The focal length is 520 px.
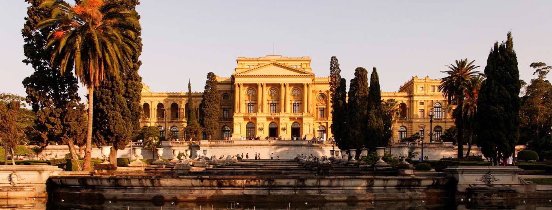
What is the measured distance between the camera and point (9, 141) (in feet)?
124

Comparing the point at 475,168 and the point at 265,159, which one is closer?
the point at 475,168

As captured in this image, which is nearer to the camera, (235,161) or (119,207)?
(119,207)

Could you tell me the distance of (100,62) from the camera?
97.3ft

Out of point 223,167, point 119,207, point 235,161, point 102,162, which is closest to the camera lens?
point 119,207

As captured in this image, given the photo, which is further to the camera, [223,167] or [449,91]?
[449,91]

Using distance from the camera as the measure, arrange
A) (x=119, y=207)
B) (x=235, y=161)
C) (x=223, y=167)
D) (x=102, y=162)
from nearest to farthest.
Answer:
1. (x=119, y=207)
2. (x=102, y=162)
3. (x=223, y=167)
4. (x=235, y=161)

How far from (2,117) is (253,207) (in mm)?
26834

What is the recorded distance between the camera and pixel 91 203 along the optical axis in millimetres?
20844

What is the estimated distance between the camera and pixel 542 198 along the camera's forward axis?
21.5 m

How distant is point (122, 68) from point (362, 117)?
78.0 feet

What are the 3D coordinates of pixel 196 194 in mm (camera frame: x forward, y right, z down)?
(20953, -3214, 3601)

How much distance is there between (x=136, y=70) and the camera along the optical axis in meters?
36.6

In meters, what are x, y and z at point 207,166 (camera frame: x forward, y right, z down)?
(34.59, -4.58, 4.07)

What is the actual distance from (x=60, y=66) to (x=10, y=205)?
11.3 m

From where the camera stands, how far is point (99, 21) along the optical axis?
29656mm

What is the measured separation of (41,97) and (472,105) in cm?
3629

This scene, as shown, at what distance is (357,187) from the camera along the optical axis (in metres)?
21.3

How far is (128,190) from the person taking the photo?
21422 millimetres

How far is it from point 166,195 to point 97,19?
13.3m

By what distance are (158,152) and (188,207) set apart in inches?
695

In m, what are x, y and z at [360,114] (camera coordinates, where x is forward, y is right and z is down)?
(49.38, 8.02, 0.89)

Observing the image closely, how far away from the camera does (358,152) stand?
47750 mm
